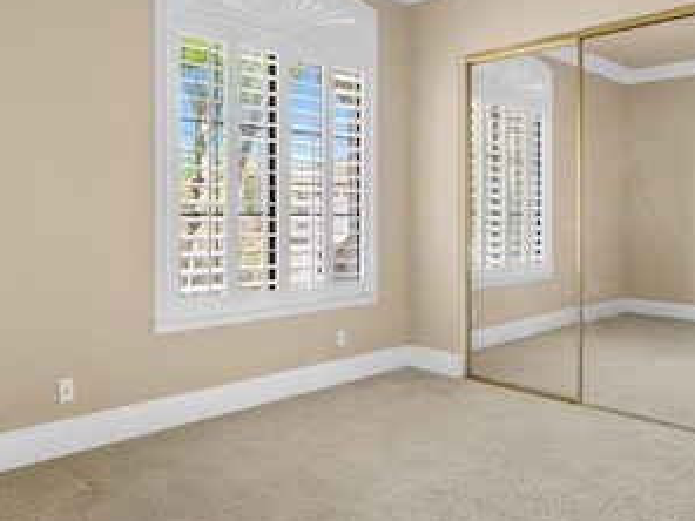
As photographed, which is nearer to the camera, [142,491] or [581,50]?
[142,491]

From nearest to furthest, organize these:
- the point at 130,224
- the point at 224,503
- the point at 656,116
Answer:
the point at 224,503
the point at 130,224
the point at 656,116

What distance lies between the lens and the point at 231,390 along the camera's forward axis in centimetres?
380

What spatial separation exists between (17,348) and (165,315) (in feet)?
2.54

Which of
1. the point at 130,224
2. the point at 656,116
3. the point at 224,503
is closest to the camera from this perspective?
the point at 224,503

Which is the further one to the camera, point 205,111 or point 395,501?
point 205,111

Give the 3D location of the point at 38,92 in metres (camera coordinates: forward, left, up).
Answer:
(2.88, 1.46, 0.79)

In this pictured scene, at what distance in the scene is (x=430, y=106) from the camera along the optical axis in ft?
15.7

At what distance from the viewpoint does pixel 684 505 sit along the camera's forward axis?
2.82 metres

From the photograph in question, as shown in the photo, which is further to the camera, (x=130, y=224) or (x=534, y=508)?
(x=130, y=224)

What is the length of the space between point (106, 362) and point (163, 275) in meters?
0.53

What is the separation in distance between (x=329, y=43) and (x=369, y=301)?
71.3 inches

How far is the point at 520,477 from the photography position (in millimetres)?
3057

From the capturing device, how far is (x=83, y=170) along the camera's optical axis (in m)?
3.07

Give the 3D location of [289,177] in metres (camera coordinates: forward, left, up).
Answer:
(3.98, 0.37, 0.53)

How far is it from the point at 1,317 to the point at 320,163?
85.1 inches

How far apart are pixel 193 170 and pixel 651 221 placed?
2703 mm

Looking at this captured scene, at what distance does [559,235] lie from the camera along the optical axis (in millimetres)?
4287

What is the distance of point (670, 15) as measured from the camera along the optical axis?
12.0 ft

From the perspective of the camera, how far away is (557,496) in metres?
2.87

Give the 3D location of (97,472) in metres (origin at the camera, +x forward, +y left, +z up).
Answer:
(2.91, 1.15, -0.96)

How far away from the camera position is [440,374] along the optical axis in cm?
480

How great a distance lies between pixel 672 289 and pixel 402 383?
1767 mm
